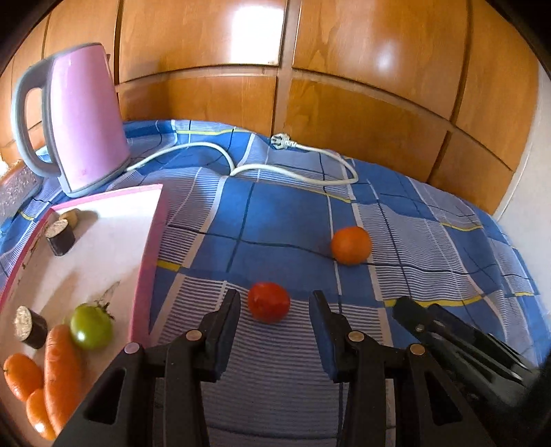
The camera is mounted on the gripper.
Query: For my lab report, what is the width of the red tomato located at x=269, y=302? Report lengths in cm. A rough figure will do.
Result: About 3cm.
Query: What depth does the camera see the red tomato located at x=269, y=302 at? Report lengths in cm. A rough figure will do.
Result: About 13cm.
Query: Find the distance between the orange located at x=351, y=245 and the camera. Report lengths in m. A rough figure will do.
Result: About 0.18m.
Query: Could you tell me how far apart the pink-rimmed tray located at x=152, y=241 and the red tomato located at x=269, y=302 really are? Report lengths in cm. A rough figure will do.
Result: About 10cm.
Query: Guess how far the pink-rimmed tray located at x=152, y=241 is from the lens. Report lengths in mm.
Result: About 149mm.
